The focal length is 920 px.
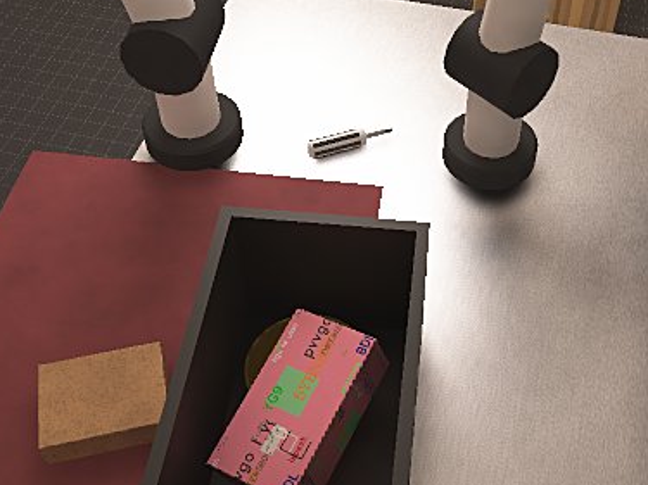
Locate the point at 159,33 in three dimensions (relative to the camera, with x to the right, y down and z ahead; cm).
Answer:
(-17.6, -22.5, 100.3)

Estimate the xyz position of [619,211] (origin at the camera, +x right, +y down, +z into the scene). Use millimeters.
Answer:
(357, -37, 1088)

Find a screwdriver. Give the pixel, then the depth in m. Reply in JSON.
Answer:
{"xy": [343, 142], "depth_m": 1.154}

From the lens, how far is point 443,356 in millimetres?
969

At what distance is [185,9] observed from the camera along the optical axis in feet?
3.345

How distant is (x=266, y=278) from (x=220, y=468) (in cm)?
21.3

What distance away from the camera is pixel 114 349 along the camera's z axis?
3.258ft

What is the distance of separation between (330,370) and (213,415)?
0.421 feet

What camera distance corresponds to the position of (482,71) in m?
1.002

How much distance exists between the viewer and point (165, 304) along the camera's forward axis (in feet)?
3.372

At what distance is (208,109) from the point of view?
112.4 centimetres

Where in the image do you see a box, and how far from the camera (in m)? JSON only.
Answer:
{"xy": [101, 403], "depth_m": 0.914}

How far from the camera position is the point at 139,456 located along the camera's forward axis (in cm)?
91.3

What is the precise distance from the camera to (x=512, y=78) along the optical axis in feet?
3.212

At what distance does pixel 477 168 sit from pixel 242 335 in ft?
1.142

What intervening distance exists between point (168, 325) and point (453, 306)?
310mm
